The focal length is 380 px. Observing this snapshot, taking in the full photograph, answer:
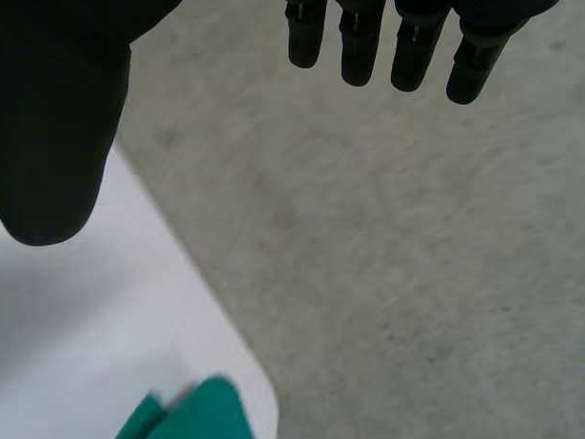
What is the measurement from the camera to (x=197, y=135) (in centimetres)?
53.7

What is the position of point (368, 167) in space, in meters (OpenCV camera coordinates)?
(0.109, -0.075, 0.538)

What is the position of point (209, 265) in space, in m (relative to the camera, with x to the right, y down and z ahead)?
(-0.128, 0.071, 0.578)

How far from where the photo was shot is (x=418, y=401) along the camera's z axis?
61.7cm

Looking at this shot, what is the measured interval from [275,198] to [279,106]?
13.1cm

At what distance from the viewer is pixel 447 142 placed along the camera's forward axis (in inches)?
20.71

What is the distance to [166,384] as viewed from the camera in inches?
14.56

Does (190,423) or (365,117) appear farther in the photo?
(365,117)

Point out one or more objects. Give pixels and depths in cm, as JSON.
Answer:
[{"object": "green cloth", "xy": [183, 418], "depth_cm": 30.4}]

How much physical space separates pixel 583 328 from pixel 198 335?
1.898 ft

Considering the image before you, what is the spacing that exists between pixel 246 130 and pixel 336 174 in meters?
0.142

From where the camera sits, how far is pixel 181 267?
53.6 centimetres

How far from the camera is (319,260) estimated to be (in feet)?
1.872

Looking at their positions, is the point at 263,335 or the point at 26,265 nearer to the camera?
the point at 26,265

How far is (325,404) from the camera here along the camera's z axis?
2.048ft

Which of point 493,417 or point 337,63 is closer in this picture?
point 337,63

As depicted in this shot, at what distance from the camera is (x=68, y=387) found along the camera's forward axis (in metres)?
0.267

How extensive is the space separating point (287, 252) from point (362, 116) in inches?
8.87
